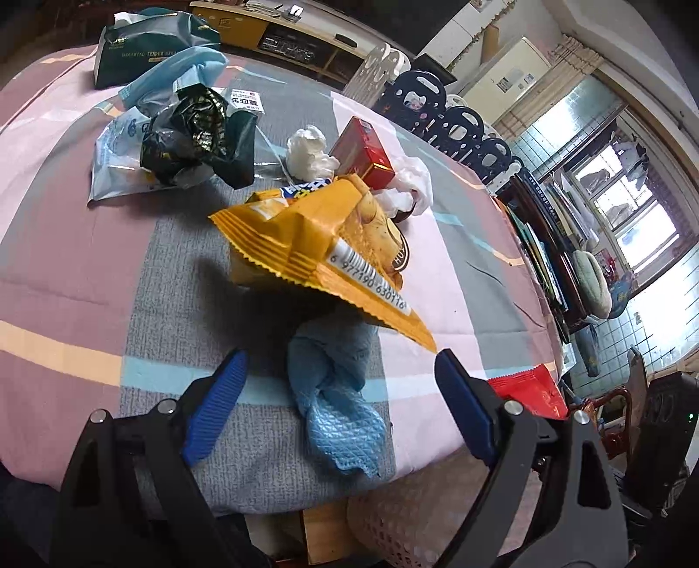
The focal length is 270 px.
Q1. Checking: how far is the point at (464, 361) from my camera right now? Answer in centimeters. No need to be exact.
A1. 22 centimeters, roughly.

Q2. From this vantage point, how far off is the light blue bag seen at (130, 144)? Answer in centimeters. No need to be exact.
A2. Depth: 12 centimeters.

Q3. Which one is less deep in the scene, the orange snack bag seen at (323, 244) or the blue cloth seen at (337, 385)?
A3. The orange snack bag is closer to the camera.

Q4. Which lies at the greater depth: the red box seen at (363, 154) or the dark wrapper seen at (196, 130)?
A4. My answer is the red box.

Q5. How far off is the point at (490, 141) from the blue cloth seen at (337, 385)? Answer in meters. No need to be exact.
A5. approx 1.93 meters

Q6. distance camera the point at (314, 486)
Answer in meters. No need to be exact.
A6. It's roughly 0.11 meters from the lens.

